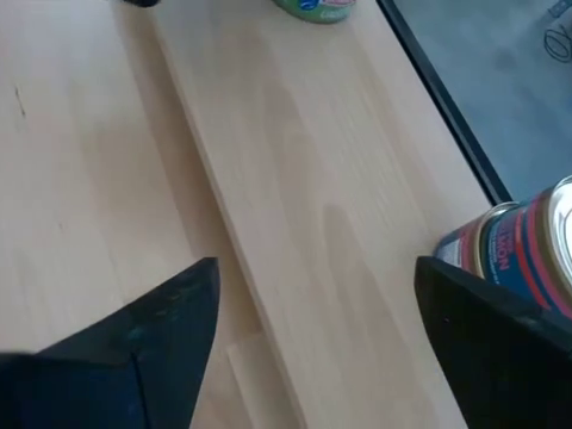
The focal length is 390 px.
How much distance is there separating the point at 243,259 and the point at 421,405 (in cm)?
12.7

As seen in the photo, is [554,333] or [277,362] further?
[277,362]

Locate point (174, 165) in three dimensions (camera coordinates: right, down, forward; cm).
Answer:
(-7.7, -3.4, 26.7)

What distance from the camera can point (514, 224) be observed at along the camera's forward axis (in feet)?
0.662

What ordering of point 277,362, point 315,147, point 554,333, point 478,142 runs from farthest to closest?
point 478,142, point 315,147, point 277,362, point 554,333

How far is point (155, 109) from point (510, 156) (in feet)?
5.747

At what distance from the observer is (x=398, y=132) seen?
291 mm

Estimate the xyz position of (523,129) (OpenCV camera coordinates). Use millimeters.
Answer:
(1081, -388, 1774)

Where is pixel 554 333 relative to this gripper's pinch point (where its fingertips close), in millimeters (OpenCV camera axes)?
(36, 1, -46)

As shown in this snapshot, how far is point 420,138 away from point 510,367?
0.249m

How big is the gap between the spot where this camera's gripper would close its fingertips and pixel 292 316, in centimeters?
10.6

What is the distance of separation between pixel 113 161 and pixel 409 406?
233 millimetres

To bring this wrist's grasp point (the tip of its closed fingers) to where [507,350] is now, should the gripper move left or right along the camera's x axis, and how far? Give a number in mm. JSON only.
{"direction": "right", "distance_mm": 32}

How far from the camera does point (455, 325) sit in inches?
3.45

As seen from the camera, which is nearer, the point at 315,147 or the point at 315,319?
the point at 315,319

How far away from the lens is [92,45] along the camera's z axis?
0.923ft

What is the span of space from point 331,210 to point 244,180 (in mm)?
57

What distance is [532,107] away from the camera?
1.859m

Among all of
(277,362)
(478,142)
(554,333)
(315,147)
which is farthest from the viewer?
(478,142)

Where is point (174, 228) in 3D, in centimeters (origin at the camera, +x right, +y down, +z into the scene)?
(-7.2, 0.9, 25.0)

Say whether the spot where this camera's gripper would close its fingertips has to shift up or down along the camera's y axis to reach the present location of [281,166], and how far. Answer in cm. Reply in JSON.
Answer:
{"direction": "up", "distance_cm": 4.9}

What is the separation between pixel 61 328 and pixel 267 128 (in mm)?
167

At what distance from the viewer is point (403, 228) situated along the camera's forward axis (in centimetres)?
25.8

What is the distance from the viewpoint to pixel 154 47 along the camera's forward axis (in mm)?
299

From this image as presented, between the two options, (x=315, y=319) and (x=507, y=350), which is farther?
(x=315, y=319)

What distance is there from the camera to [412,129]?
0.297 m

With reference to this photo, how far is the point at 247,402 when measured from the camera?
0.740ft
